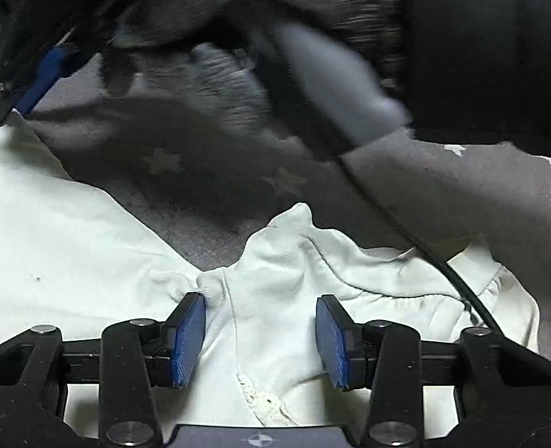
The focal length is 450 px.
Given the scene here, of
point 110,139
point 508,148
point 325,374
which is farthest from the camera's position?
point 508,148

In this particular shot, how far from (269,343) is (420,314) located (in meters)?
0.069

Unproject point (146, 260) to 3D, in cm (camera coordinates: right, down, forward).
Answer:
(-5.4, 1.6, 18.6)

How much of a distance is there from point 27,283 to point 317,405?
0.413 ft

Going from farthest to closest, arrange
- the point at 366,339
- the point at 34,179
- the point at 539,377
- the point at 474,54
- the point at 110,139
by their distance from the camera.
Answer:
the point at 110,139, the point at 34,179, the point at 474,54, the point at 366,339, the point at 539,377

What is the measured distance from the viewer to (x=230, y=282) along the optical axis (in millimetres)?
180

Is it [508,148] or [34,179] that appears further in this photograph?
[508,148]

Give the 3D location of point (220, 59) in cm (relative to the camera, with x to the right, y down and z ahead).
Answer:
(-1.9, -5.8, 15.2)

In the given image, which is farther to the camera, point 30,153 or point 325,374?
point 30,153

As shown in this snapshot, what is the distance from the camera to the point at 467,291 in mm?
190

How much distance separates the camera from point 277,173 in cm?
25.0

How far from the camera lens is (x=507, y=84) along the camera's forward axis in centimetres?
14.2

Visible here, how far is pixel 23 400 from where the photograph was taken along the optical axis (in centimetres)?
6.3

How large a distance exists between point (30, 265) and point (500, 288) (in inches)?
8.54

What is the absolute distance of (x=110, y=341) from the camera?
0.100 metres

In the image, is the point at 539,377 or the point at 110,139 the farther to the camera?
the point at 110,139

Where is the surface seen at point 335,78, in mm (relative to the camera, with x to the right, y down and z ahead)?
(21, -51, 153)

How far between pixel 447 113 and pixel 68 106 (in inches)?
9.24

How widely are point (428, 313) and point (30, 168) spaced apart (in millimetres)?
209

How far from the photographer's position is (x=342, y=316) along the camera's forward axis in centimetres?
13.3

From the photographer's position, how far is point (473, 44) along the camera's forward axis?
0.136 meters

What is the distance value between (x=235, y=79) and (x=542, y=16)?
11.3 cm

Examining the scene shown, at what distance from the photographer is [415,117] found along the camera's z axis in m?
0.162
